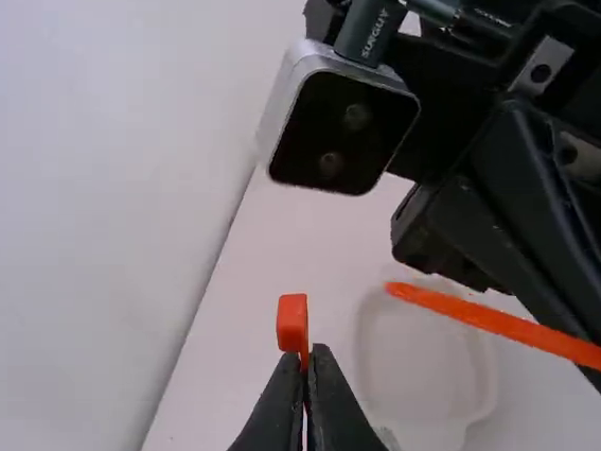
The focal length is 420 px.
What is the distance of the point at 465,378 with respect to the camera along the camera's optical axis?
1.415ft

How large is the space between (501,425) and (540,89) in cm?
36.7

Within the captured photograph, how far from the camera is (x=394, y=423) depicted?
0.376 m

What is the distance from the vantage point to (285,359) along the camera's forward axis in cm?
8.4

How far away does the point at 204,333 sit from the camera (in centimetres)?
60.4

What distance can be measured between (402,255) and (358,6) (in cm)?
8.7

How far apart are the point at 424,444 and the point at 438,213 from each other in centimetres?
30.1

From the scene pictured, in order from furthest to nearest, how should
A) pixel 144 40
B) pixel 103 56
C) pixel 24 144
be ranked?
pixel 144 40 → pixel 103 56 → pixel 24 144

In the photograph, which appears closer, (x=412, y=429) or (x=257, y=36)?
(x=412, y=429)

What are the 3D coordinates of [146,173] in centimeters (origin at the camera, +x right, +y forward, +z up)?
(-22.8, 61.2, 7.7)

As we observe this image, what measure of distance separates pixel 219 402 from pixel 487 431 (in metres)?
0.295

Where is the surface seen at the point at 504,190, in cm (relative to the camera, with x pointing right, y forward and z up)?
(5.4, 10.9, 0.9)

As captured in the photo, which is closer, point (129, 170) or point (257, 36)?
point (129, 170)

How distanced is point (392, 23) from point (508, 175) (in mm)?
53

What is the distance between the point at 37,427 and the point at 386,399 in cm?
33.8

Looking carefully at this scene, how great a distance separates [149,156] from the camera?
629 mm

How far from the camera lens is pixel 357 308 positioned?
51.2cm

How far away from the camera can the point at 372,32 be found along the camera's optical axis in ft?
0.377

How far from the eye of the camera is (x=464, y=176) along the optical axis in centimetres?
12.5

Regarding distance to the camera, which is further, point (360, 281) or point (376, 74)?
point (360, 281)

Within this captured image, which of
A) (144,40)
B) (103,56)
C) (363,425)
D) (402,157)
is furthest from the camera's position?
(144,40)

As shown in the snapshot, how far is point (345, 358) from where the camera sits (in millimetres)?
499

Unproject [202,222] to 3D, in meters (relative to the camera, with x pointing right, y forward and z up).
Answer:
(-0.174, 0.743, 0.006)
